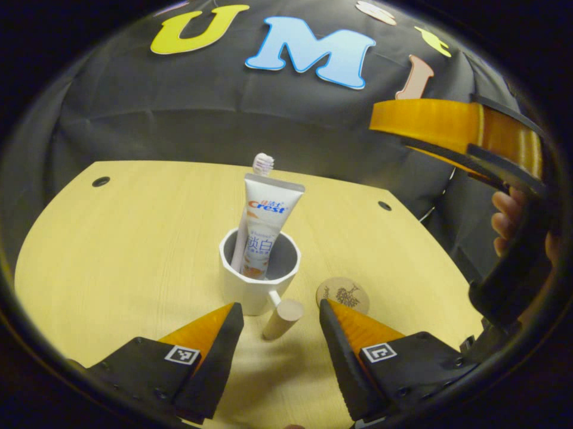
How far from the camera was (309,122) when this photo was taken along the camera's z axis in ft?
1.807

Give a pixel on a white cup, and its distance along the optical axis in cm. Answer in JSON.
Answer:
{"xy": [246, 295], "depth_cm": 18.2}

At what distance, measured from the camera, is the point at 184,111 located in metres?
0.449

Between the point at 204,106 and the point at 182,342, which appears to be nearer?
the point at 182,342

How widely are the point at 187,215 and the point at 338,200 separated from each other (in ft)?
1.410

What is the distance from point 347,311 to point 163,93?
2.379ft

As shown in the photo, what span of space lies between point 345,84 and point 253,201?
1.960 ft

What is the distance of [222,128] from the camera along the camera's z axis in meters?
0.523

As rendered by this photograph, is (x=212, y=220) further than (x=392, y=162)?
No

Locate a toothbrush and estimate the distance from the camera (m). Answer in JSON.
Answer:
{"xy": [262, 164], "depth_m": 0.180}

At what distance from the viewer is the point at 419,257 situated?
441mm

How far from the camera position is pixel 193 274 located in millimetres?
253

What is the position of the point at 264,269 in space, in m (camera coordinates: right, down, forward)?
(-0.027, 0.076, 0.222)

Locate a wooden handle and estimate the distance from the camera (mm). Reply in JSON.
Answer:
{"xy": [283, 319], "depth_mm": 137}

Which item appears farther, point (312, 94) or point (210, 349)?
point (312, 94)

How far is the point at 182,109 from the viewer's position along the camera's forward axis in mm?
443

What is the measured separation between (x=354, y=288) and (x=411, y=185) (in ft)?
2.143

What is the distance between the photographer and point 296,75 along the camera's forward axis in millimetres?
436

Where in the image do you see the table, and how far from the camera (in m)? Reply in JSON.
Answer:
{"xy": [138, 238], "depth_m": 0.267}

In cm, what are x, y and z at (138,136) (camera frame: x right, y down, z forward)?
(-50.3, -31.2, 45.2)

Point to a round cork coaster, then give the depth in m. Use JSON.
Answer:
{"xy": [342, 294], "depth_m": 0.294}

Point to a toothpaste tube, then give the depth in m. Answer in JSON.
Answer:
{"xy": [264, 226], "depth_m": 0.180}

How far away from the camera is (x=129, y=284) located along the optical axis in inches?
7.63
